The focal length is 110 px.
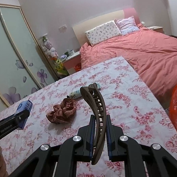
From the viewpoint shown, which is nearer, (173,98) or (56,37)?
(173,98)

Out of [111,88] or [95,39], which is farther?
[95,39]

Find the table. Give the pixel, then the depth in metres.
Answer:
(135, 104), 0.227 metres

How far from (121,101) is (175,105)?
0.134m

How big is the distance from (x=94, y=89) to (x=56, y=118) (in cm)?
17.8

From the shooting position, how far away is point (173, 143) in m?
0.117

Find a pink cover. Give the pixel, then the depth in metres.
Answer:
(160, 52), 0.841 metres

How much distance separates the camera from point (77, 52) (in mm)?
2174

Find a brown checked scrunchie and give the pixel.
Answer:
(62, 109)

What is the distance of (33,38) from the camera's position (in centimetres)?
196.8

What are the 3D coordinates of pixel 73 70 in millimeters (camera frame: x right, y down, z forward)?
(-318, -371, 2168)

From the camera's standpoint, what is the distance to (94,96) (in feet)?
0.429

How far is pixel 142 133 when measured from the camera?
16.6 cm

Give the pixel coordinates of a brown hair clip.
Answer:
(96,111)

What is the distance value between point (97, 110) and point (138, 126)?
12.4cm

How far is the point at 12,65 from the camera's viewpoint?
4.095 ft

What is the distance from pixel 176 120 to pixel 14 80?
1639 mm

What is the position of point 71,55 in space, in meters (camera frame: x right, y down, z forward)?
(-0.362, -0.696, 2.143)

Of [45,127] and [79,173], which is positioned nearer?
[79,173]

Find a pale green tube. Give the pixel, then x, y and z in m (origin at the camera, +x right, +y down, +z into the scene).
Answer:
(75, 94), at (-0.040, 0.020, 0.335)

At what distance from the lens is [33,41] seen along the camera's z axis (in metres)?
1.966

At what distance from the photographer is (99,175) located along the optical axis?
137 millimetres
